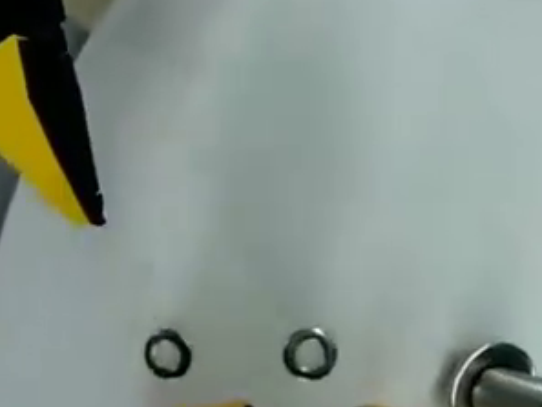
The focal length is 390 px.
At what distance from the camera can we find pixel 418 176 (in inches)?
5.83

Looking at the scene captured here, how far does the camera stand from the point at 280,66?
0.168m

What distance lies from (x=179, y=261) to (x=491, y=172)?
13.4 centimetres

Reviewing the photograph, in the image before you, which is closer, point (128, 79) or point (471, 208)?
point (471, 208)

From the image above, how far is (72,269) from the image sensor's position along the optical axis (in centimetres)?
15.0

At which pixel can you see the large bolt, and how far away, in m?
[530,404], 0.074 m

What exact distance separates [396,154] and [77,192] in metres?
0.120

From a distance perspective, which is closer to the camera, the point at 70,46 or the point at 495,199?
the point at 495,199

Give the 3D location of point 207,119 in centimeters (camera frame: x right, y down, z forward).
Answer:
(-2.8, -3.6, 16.4)

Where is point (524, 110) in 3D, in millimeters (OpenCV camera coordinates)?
(120, -47, 153)

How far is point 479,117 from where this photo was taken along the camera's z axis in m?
0.154

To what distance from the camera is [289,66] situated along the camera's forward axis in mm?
168

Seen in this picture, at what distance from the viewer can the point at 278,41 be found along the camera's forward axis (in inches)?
6.80

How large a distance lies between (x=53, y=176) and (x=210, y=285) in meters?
0.080

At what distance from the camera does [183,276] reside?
0.145 metres

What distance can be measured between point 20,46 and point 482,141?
0.168 meters

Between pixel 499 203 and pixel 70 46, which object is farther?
pixel 70 46

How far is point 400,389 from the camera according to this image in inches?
4.94
